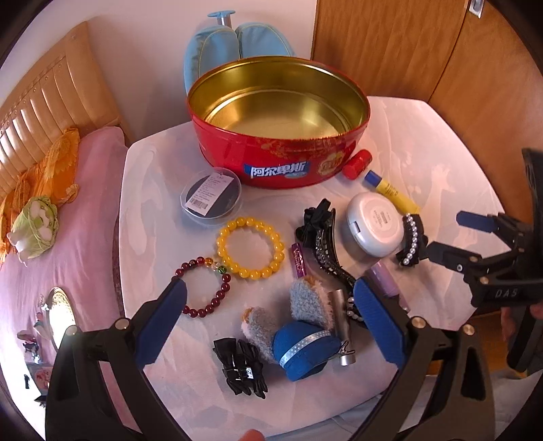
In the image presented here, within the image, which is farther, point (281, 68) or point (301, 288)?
point (281, 68)

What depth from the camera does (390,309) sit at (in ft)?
0.246

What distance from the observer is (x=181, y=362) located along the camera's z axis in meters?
0.178

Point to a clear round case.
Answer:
[210,196]

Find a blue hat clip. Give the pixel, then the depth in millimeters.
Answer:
(302,349), 147 millimeters

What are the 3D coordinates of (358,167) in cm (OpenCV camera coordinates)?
(12.4, -7.7, 26.2)

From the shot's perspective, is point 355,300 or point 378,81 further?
point 378,81

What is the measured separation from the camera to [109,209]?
596 mm

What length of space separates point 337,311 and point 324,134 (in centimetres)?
27.2

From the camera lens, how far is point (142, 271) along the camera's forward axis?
0.727ft

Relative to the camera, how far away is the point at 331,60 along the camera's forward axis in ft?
2.504

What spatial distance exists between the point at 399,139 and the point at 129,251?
1.629ft

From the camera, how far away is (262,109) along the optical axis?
0.348 m

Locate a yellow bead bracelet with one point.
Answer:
(251,247)

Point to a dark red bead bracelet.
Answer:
(203, 288)

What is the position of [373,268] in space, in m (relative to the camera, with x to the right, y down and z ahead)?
(0.115, 0.051, 0.207)

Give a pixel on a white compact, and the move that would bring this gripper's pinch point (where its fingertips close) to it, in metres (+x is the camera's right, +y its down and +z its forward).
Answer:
(373, 227), offset (0.119, -0.029, 0.087)

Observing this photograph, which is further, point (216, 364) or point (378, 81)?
point (378, 81)

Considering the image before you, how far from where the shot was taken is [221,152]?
0.237 m

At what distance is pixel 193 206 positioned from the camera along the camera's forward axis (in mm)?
234

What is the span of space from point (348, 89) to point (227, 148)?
242mm

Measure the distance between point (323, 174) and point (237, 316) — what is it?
202 millimetres

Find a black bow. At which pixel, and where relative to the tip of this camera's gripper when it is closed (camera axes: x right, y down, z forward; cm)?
(241,369), offset (-2.6, 10.4, 2.8)
